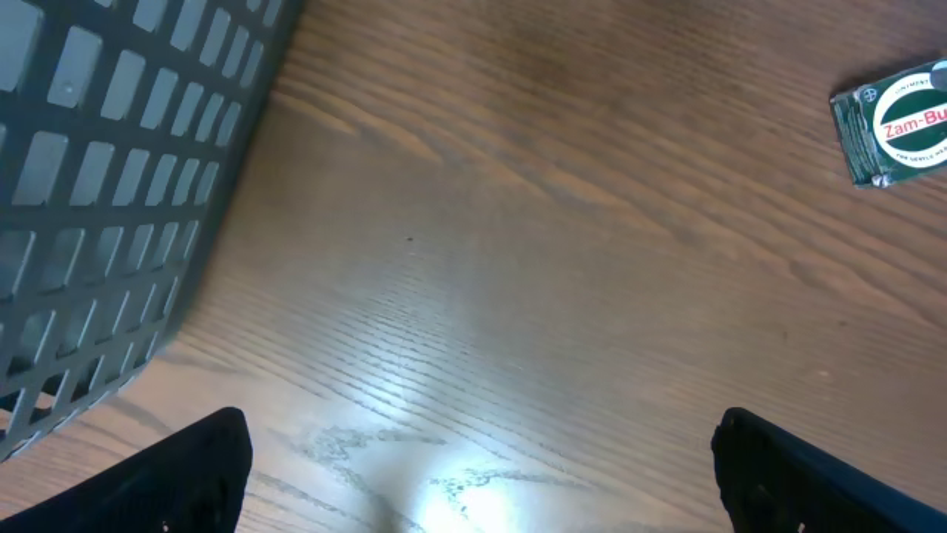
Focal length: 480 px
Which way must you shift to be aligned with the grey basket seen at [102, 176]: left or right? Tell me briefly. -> Left, I think.
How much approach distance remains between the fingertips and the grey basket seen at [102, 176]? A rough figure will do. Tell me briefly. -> 11 cm ahead.
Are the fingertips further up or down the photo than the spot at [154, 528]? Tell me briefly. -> In the photo, the fingertips appear further up.
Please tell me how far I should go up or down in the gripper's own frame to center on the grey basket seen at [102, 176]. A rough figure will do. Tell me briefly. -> Should be 2 cm up.
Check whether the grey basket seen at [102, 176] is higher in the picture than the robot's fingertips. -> Yes.
